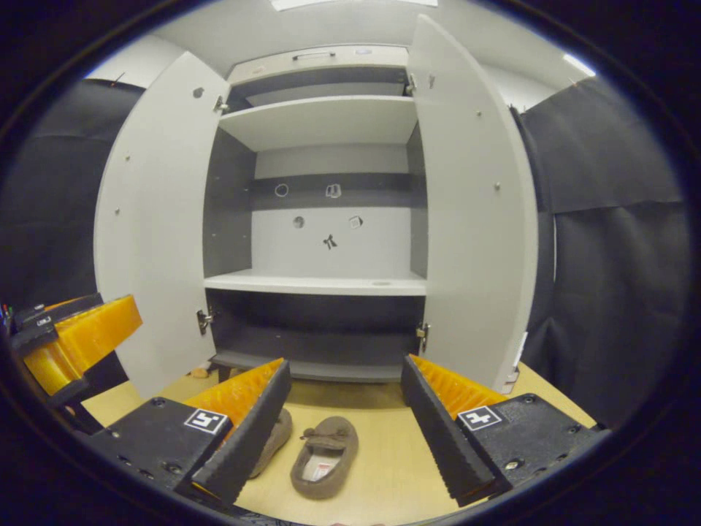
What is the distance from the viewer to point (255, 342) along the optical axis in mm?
542

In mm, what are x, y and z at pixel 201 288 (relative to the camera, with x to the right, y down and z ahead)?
(-319, 60, 425)

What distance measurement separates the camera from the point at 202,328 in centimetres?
41.0

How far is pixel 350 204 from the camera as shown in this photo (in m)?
0.658

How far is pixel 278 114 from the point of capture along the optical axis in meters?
0.433

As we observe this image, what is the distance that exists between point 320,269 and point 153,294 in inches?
18.59

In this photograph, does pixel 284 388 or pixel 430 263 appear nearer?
pixel 284 388

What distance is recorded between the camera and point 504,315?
0.163m

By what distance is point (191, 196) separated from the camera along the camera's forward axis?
0.376 metres

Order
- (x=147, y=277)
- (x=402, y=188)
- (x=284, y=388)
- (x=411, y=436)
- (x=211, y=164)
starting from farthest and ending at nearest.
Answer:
(x=402, y=188) > (x=211, y=164) > (x=411, y=436) > (x=147, y=277) > (x=284, y=388)

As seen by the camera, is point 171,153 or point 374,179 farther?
point 374,179

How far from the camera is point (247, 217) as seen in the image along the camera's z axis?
65.0 cm

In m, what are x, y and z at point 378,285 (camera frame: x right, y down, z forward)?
(0.053, 0.047, 0.434)

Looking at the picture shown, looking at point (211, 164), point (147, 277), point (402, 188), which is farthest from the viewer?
point (402, 188)

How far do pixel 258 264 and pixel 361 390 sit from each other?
0.522 m

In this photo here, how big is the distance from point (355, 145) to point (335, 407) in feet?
2.672

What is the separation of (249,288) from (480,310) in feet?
1.290

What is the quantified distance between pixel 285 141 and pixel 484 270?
0.657 meters

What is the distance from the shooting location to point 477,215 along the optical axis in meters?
0.214

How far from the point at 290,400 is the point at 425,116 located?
747mm

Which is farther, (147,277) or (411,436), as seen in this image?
(411,436)

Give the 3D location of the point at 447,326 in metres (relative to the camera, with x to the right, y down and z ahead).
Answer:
(0.135, 0.098, 0.291)

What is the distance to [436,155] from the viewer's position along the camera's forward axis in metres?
0.312
